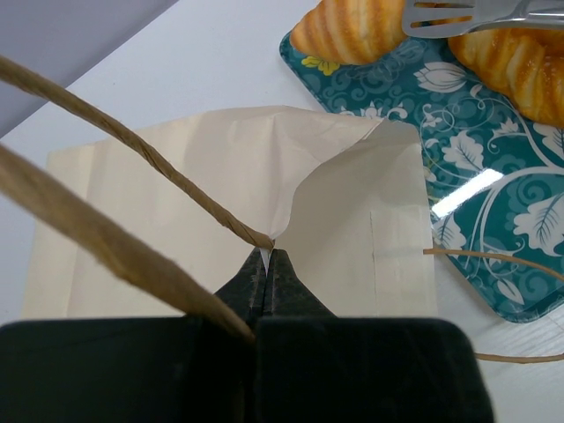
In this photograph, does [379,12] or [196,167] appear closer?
[379,12]

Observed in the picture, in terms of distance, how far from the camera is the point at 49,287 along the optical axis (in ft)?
1.343

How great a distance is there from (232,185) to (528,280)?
0.277m

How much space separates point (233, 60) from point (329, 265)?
11.07 inches

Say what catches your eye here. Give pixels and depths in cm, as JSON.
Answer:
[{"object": "paper bag", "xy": [211, 185], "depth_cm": 34.8}]

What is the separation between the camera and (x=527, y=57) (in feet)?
0.962

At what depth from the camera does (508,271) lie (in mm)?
299

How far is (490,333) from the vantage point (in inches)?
11.60

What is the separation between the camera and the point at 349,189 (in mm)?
324

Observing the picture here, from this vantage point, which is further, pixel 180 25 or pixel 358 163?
pixel 180 25

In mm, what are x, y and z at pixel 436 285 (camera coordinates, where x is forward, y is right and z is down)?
(312, 138, 63)

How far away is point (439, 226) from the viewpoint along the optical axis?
0.321 meters

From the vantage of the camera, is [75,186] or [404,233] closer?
[404,233]

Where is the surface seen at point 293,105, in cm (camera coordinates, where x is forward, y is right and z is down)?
(39.1, 1.0, -12.6)

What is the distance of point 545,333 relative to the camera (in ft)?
0.935

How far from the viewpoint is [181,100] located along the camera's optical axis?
17.05 inches

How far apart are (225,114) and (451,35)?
0.228 m

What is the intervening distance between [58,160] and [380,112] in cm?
40.8
